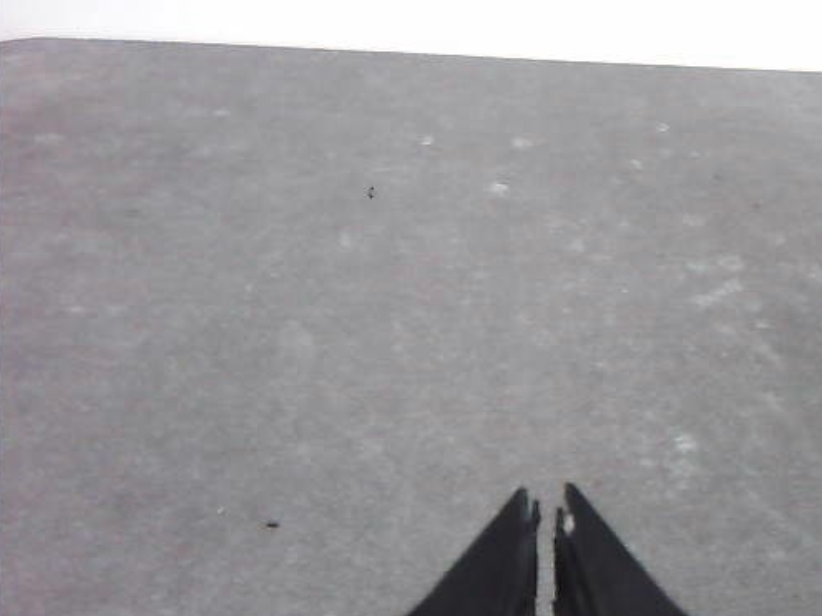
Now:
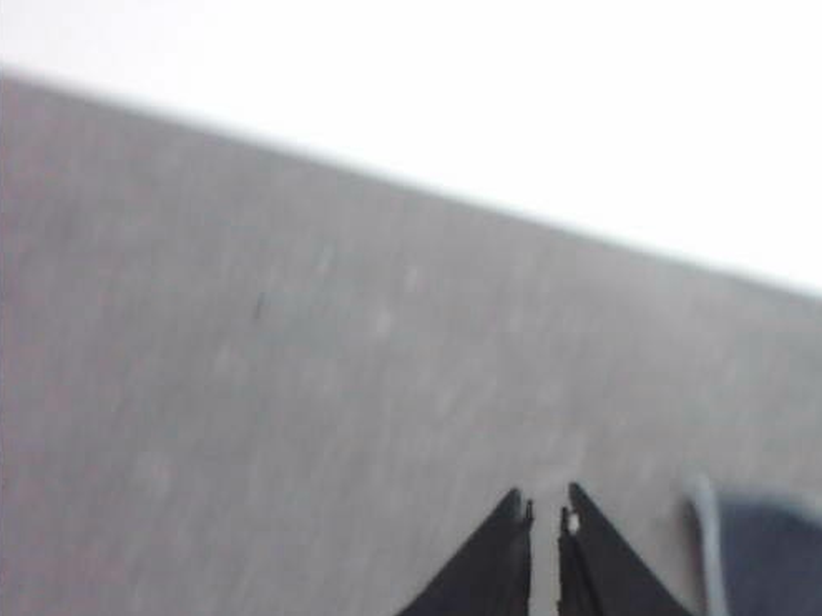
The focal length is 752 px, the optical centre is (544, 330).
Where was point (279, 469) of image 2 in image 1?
[420, 328]
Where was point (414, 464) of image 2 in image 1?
[557, 306]
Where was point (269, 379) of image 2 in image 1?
[394, 251]
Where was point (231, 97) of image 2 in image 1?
[304, 2]
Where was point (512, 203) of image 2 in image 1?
[611, 47]
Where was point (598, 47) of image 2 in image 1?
out of view
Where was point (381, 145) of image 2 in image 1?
[461, 16]
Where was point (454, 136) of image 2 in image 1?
out of view
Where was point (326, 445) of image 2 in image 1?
[463, 302]
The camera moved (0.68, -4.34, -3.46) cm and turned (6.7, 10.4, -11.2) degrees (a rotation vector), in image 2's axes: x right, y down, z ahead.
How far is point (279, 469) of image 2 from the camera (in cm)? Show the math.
Match in image 1: (420, 328)
Lens distortion: small
Without the rotation = (420, 328) rotated by (-6.7, -10.4, 11.2) degrees = (268, 379)
Disparity in y = 379 - 469 = -90 px
Pixels from centre = 379 - 330 = 49 px
Depth = (focal length * move down - pixels from centre * move ahead) / disparity = (752 * (-4.34) - 49 * (-3.46)) / (-90) = (-3263.68 - (-169.54)) / (-90) = -3094.14 / (-90) = 34.4 cm
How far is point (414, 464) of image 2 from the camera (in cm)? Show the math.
Match in image 1: (557, 306)
Lens distortion: small
Without the rotation = (557, 306) rotated by (-6.7, -10.4, 11.2) degrees = (416, 384)
Disparity in y = 384 - 464 = -80 px
Pixels from centre = 384 - 330 = 54 px
Depth = (focal length * move down - pixels from centre * move ahead) / disparity = (752 * (-4.34) - 54 * (-3.46)) / (-80) = (-3263.68 - (-186.84)) / (-80) = -3076.84 / (-80) = 38.5 cm
